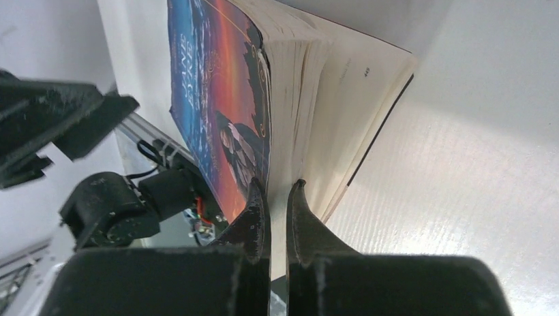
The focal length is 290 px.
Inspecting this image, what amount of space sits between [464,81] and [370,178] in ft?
0.291

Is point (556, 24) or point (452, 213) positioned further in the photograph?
point (452, 213)

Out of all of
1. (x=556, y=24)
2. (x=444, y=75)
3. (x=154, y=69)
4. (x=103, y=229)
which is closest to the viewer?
(x=556, y=24)

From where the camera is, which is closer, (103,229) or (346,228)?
(346,228)

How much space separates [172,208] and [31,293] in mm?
175

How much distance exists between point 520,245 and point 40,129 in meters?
0.289

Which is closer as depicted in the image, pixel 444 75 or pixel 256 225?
pixel 256 225

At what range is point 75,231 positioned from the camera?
328mm

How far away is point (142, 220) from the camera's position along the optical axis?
13.76 inches

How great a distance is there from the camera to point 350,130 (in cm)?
16.9

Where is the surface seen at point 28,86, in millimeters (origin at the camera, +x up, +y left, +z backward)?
(43, 150, -176)

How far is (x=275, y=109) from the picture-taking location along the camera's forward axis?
11.0 cm

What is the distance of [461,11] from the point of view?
0.461 feet

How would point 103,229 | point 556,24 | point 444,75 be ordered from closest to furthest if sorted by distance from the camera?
point 556,24
point 444,75
point 103,229

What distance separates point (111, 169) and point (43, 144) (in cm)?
53.9

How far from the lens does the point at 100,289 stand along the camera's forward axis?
0.103ft

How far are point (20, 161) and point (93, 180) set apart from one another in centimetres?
18.0

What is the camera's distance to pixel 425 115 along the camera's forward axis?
0.558 feet

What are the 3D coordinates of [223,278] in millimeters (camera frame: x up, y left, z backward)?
(-13, 6, -32)

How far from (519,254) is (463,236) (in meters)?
0.028

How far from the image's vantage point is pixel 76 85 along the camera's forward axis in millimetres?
185

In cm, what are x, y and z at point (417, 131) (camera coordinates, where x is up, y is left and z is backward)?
(1.6, -8.4, -17.7)

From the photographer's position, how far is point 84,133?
268 millimetres
